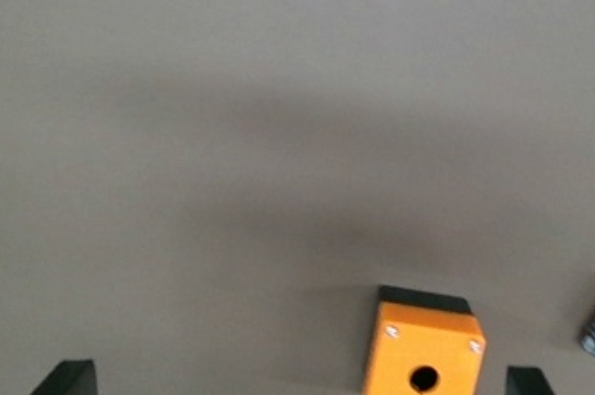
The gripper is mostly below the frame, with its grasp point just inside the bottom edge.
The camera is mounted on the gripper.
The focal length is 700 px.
the cube near (423, 367) sideways correction: 6.4 cm right
the cube near (423, 367) forward distance from tips along the gripper's pointing direction: 31.8 cm
